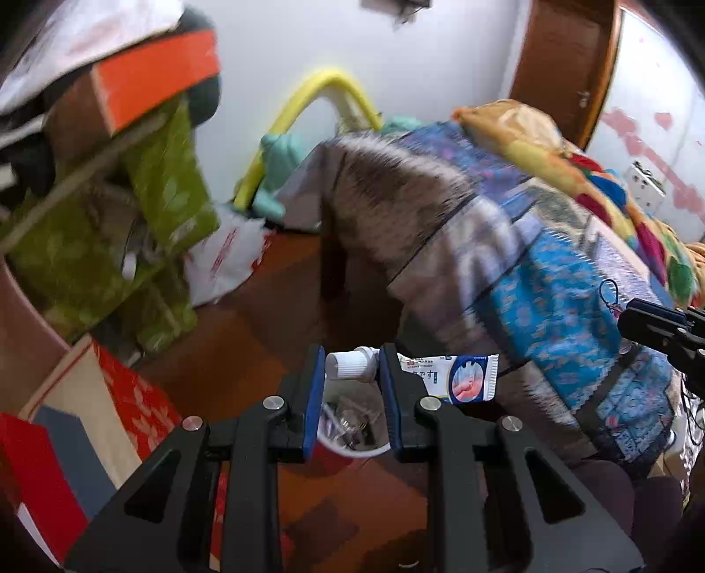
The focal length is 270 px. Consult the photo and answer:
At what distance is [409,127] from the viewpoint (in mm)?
743

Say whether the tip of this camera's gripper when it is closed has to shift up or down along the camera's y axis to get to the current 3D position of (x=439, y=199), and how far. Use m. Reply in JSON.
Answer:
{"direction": "up", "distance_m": 0.152}

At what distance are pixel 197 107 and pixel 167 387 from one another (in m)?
0.77

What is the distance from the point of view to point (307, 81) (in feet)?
2.71

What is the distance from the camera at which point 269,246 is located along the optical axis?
2.986ft

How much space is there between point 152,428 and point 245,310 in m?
0.47

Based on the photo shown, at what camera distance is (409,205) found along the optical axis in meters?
0.39

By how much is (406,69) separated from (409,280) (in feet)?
4.61

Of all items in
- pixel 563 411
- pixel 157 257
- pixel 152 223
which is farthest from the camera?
pixel 157 257

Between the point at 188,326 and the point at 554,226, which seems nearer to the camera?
the point at 554,226

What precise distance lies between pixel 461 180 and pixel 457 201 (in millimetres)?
37

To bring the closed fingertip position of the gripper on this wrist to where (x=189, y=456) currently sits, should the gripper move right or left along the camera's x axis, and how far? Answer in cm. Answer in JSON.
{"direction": "left", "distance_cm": 4.4}

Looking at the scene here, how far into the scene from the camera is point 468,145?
1.735 ft

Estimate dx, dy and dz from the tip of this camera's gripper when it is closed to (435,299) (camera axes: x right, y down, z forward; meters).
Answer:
(0.118, -0.015, 0.247)

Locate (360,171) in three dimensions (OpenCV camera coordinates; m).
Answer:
(0.011, -0.185, 0.415)

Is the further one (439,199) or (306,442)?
(439,199)

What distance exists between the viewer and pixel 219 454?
0.06 meters

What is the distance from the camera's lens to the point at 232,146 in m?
0.81

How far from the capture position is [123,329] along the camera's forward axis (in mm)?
493

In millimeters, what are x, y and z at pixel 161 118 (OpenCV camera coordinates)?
(-288, -248, 268)

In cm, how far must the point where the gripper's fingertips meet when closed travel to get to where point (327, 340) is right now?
61.5

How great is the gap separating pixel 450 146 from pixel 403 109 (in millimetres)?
1202

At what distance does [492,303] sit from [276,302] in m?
0.62

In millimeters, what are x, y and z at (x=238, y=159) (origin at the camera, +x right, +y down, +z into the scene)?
(-430, -470, 866)

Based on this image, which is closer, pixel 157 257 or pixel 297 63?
pixel 157 257

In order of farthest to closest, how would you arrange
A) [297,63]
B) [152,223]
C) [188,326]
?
[297,63], [188,326], [152,223]

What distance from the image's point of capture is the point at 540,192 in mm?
467
